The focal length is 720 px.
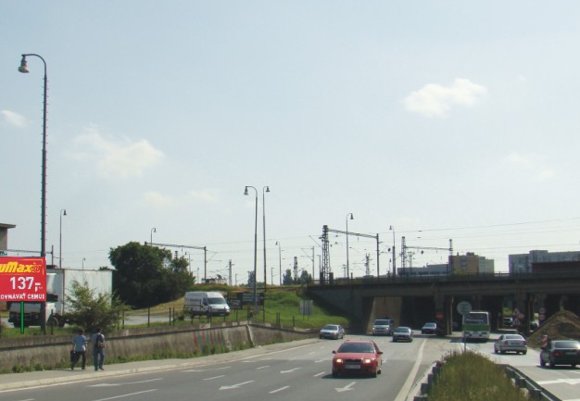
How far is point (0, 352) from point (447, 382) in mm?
18310

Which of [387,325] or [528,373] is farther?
[387,325]

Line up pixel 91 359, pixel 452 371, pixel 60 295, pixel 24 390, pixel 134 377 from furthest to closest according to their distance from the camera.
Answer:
pixel 60 295
pixel 91 359
pixel 134 377
pixel 24 390
pixel 452 371

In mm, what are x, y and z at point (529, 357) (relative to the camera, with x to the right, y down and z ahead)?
(16324, 10750, 49947)

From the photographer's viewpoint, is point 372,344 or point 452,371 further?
point 372,344

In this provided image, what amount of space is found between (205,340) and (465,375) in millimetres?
32230

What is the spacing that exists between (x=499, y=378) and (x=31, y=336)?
63.5 feet

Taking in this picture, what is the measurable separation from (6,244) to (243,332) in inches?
1443

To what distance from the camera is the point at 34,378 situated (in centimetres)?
2428

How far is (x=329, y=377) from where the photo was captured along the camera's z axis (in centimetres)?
2838

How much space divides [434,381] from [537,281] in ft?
230

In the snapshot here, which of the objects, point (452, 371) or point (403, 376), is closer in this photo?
point (452, 371)

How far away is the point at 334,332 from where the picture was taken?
71876 mm

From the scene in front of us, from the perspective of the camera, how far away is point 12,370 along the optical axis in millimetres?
26146

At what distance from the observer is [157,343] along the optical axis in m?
38.8

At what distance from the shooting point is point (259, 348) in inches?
2096

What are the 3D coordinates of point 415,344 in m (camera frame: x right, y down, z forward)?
(10.64, 12.33, 61.46)

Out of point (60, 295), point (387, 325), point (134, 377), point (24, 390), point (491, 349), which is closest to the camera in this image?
point (24, 390)

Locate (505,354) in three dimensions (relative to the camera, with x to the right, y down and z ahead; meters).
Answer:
(15.58, 11.20, 52.88)

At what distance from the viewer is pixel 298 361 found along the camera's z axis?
39836mm

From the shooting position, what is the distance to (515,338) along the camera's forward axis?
169 feet

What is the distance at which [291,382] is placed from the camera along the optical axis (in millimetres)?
25549

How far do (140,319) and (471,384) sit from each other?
176ft
